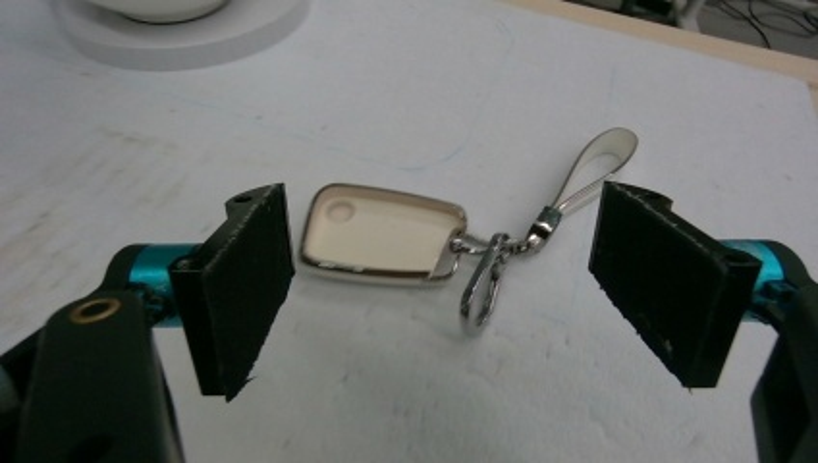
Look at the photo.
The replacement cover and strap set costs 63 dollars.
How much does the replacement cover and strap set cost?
It costs 63 dollars.

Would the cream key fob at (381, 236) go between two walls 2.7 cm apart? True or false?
false

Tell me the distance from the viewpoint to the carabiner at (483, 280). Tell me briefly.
16.4 cm from the camera.

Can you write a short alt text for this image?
A key fob with a clip and strap on a white table, framed by black gripper jaws.

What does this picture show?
It shows a cream key fob with a metal clip and a looped strap lying on a white surface between two black gripper jaws.

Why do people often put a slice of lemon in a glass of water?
It gives the water a fresh, slightly tart flavour.

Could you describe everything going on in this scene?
A cream key fob with a shiny metallic rim lies on a white, slightly marked surface, attached to a silver clip and a pale looped strap. Two black gripper jaws with teal parts reach in from the left and right. Part of a round white object sits at the top left, and some dark cables are visible beyond the table edge at the top right.

